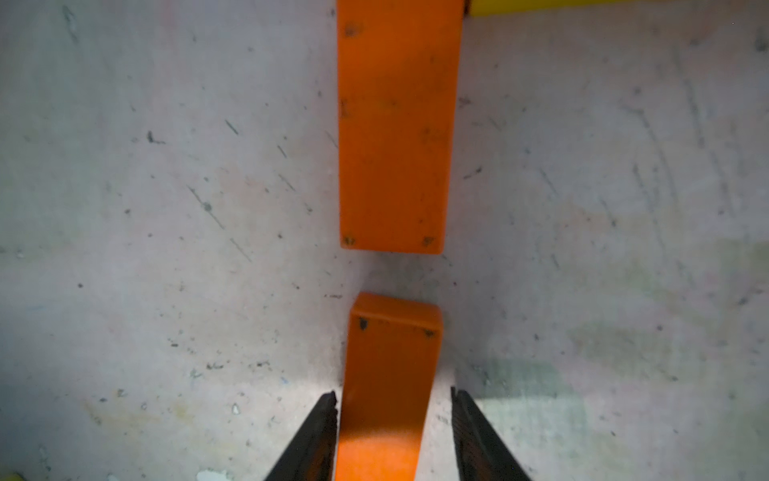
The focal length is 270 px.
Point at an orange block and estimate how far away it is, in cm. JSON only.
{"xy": [369, 411], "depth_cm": 8.2}
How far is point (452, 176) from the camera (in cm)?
8.4
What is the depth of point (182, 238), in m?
0.101
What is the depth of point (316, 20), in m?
0.079
